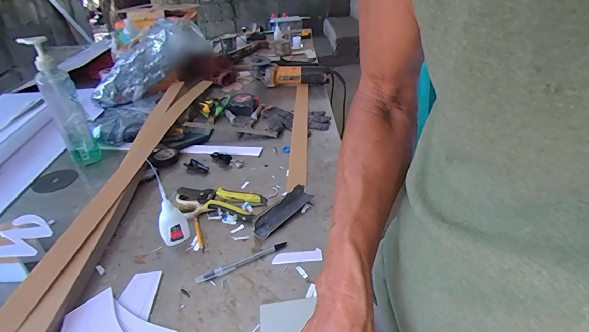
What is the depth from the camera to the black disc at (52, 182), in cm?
77.0
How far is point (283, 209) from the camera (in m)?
0.62
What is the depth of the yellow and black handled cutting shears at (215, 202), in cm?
67.0
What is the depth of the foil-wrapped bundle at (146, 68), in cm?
110.9
